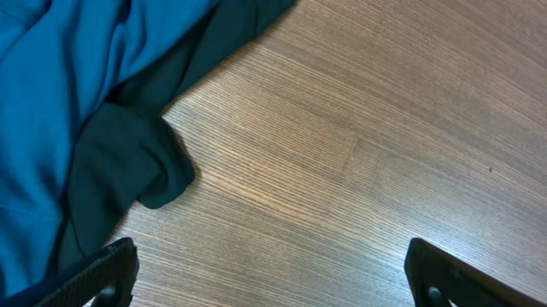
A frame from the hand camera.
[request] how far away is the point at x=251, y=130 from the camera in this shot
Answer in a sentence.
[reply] The point at x=251, y=130 sits 25.1 centimetres from the camera.
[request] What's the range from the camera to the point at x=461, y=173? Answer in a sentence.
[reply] From the lens, the point at x=461, y=173 is about 29.7 centimetres away.
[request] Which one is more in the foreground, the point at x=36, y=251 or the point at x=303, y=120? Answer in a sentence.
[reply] Looking at the point at x=36, y=251 and the point at x=303, y=120, what sits nearer the lens is the point at x=36, y=251.
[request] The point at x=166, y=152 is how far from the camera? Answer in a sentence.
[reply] By my estimate, the point at x=166, y=152 is 19.6 centimetres from the camera.
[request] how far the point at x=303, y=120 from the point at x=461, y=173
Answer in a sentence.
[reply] The estimated distance from the point at x=461, y=173 to the point at x=303, y=120 is 18.5 centimetres.
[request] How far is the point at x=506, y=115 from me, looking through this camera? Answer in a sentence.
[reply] The distance from the camera to the point at x=506, y=115 is 31.7 centimetres.
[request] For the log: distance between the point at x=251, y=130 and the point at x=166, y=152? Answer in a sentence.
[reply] The estimated distance from the point at x=166, y=152 to the point at x=251, y=130 is 8.1 centimetres.
